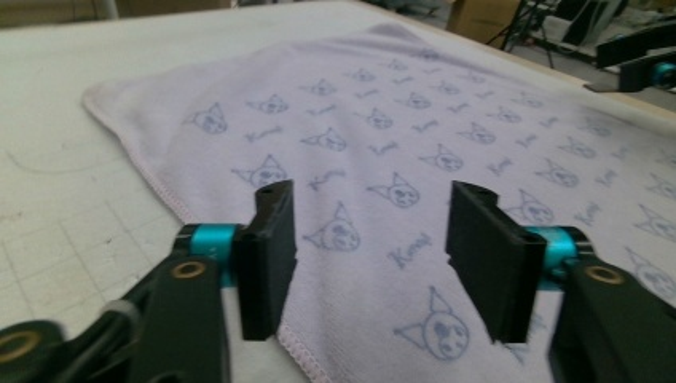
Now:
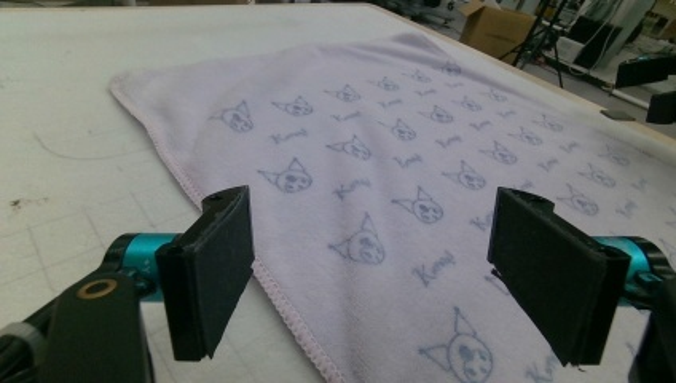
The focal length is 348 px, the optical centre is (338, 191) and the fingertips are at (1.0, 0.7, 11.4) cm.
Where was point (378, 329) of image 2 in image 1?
[352, 313]
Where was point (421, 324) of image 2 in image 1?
[397, 306]
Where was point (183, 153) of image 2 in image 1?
[157, 159]
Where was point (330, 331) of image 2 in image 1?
[305, 319]
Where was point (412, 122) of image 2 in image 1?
[388, 110]
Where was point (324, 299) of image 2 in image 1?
[298, 288]
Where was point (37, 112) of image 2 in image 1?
[9, 131]
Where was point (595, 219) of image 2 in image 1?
[574, 190]
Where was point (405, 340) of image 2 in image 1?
[380, 322]
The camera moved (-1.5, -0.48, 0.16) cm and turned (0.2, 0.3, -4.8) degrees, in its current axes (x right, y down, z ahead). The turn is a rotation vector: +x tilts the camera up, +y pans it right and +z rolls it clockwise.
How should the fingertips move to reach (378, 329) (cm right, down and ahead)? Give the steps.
Match in image 1: (352, 313)
Lens distortion: small
Corrected for the turn = (352, 313) rotated by (-0.2, -0.3, 4.8) degrees = (340, 315)
Parallax in x = 340 − 378 = -38 px
Pixels from centre = 340 − 338 = 2 px
Depth = (focal length × move right − pixels from centre × move ahead) ÷ parallax = (348 × (-1.5) − 2 × 0.16) ÷ (-38) = (-522 − 0.32) ÷ (-38) = -522.32 ÷ (-38) = 13.7 cm
Right of the camera = (x − centre x) × depth ÷ focal length = (378 − 338) × 13.7 ÷ 348 = 1.6 cm
Down from the camera = (y − centre y) × depth ÷ focal length = (329 − 191) × 13.7 ÷ 348 = 5.4 cm
Offset = (right, down, depth) − fingertips = (1.6, 5.4, 13.7) − (1.0, 0.7, 11.4) = (0.6, 4.7, 2.3) cm
Would closing now pinch that exact spot? no
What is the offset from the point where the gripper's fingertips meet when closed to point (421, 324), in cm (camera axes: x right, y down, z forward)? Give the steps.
Match in image 1: (397, 306)
Lens distortion: small
Corrected for the turn = (397, 306) rotated by (-0.2, -0.3, 4.8) degrees = (385, 312)
Parallax in x = 385 − 421 = -36 px
Pixels from centre = 385 − 338 = 47 px
Depth = (focal length × move right − pixels from centre × move ahead) ÷ parallax = (348 × (-1.5) − 47 × 0.16) ÷ (-36) = (-522 − 7.52) ÷ (-36) = -529.52 ÷ (-36) = 14.7 cm
Right of the camera = (x − centre x) × depth ÷ focal length = (421 − 338) × 14.7 ÷ 348 = 3.5 cm
Down from the camera = (y − centre y) × depth ÷ focal length = (324 − 191) × 14.7 ÷ 348 = 5.6 cm
Offset = (right, down, depth) − fingertips = (3.5, 5.6, 14.7) − (1.0, 0.7, 11.4) = (2.5, 4.9, 3.3) cm
Would closing now pinch that exact spot? no
